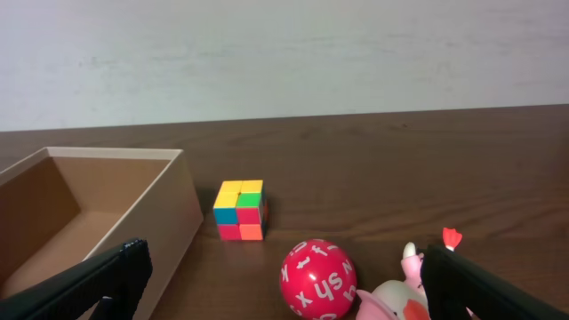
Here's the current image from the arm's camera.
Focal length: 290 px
[request] Does a band rising from the image's bottom edge touch the colourful cube near (240, 207) before it touches the red ball near (318, 283)?
[reply] no
[request] A gripper heading camera-right to come level with the colourful cube near (240, 207) halts here. Which error is this, stopped short or overshot?
[reply] overshot
